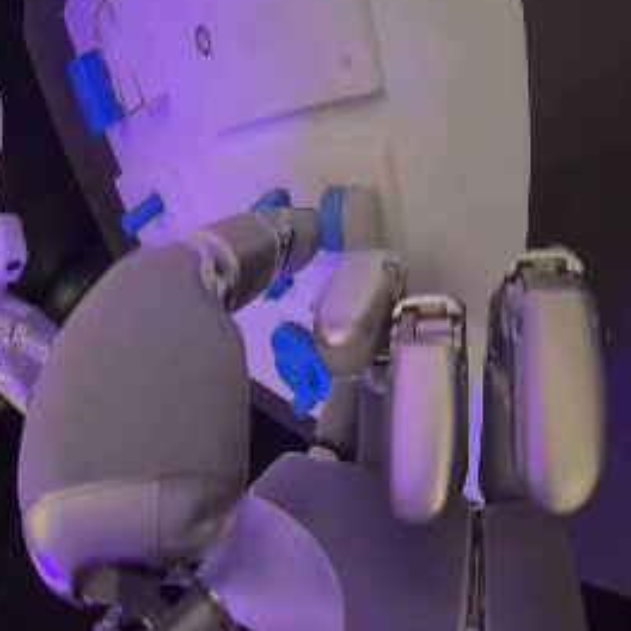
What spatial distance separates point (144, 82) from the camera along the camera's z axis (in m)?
0.161

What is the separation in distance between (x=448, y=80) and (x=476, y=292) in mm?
68

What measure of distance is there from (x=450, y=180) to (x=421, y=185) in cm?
1.2

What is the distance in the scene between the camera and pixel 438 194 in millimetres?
111

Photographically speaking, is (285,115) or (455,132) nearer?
(455,132)

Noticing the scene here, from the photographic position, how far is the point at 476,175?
0.098 m

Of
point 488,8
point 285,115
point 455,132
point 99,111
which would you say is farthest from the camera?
point 99,111

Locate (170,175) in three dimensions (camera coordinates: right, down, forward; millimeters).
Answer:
(-113, -86, 224)

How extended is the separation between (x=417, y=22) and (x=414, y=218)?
0.060m

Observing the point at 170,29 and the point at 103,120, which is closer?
the point at 170,29

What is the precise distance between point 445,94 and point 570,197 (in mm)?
49

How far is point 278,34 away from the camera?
0.104 meters

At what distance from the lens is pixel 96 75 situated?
19.5cm

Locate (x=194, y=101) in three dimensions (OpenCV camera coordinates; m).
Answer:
(-0.069, -0.097, 0.158)

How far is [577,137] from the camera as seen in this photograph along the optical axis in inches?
2.83

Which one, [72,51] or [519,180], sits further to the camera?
[72,51]

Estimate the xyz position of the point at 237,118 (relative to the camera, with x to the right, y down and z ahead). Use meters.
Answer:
(-0.038, -0.078, 0.143)

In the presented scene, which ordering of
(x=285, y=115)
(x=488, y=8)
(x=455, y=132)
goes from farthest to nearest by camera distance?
(x=285, y=115), (x=455, y=132), (x=488, y=8)

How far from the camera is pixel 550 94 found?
70 millimetres

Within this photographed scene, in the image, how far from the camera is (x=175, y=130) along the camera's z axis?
188 mm

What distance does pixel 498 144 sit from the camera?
88mm

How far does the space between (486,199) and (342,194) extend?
5.6 centimetres
